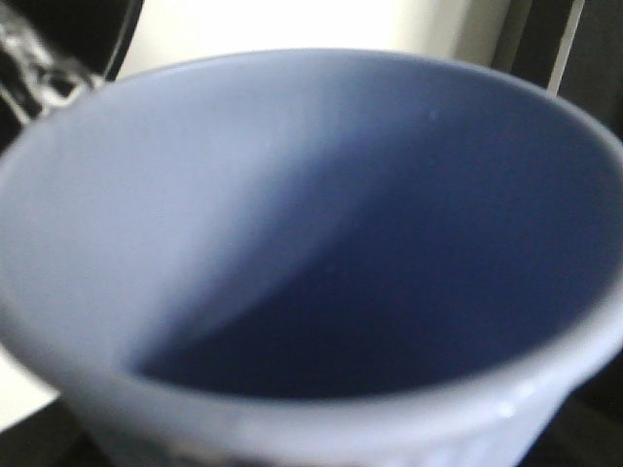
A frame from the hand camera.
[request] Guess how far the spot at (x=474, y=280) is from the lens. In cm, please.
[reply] Close to 10.9 cm.
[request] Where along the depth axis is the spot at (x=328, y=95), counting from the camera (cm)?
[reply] The spot at (x=328, y=95) sits about 11.1 cm away.
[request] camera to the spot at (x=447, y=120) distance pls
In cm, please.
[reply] Its depth is about 10.7 cm.
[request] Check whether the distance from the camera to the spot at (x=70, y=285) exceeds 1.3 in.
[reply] yes
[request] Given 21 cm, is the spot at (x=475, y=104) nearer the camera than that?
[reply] yes
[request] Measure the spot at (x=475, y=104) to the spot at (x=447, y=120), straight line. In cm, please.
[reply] I'd say 0.7 cm.
